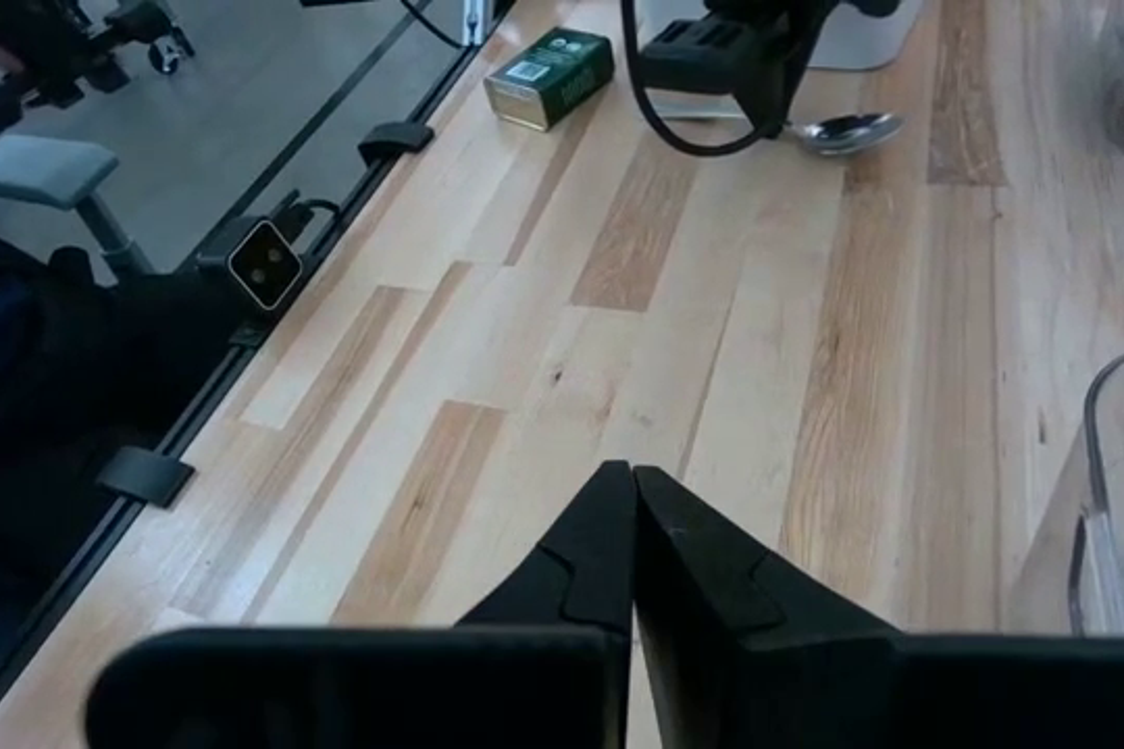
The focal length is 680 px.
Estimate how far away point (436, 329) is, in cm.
39.1
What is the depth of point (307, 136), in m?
2.342
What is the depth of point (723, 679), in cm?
6.1
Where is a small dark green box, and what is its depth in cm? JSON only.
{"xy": [558, 71], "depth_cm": 47.9}
